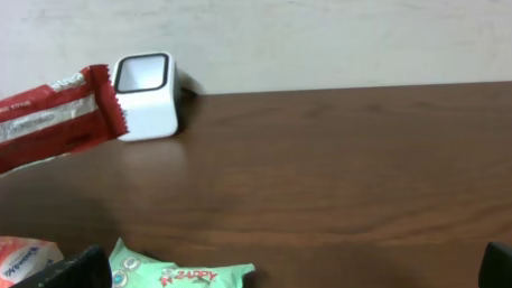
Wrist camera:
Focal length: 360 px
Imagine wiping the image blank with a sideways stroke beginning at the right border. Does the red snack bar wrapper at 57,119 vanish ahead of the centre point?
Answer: No
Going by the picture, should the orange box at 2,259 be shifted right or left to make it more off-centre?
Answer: Left
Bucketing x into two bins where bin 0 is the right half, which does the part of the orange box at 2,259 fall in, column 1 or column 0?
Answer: Column 1
